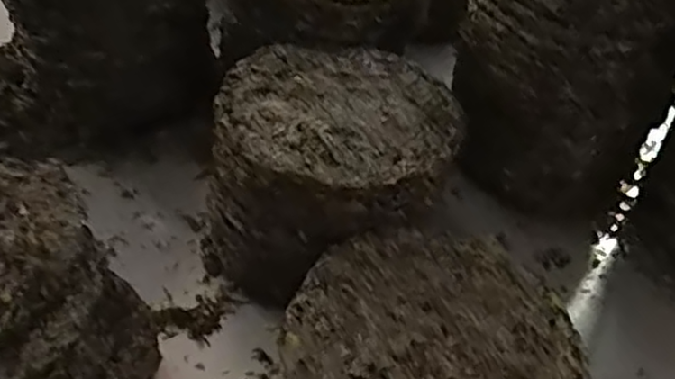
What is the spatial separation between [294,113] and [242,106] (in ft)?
0.137

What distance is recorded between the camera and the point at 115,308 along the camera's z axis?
0.550m

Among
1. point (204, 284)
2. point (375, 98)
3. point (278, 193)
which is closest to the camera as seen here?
point (278, 193)

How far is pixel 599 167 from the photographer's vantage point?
734 mm

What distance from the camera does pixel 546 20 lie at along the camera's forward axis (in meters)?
0.612

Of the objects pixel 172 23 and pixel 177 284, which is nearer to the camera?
pixel 177 284

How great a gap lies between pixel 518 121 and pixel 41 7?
1.607 ft

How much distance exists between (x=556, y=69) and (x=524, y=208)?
18.3 cm

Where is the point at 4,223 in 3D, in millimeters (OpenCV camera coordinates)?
(-236, 24, 502)

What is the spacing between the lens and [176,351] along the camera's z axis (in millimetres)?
595

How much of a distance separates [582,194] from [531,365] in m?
0.322

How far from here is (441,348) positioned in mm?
482

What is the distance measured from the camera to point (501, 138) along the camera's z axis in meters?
0.735

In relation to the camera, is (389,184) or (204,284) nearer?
(389,184)

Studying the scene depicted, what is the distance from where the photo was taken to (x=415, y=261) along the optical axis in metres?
0.534

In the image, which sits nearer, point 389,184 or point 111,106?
point 389,184

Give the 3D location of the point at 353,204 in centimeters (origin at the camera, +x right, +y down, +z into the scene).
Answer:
(1.2, 1.2, 53.8)

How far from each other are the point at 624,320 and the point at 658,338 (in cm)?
3.1

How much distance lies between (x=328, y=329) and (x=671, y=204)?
0.388 metres

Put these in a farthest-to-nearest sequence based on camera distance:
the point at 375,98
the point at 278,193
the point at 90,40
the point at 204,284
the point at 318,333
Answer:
the point at 90,40 > the point at 204,284 > the point at 375,98 > the point at 278,193 > the point at 318,333

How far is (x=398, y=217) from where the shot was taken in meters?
0.550

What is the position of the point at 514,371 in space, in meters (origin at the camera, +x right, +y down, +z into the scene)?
(0.117, 0.121, 0.477)

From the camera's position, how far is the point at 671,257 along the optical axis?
69.3cm
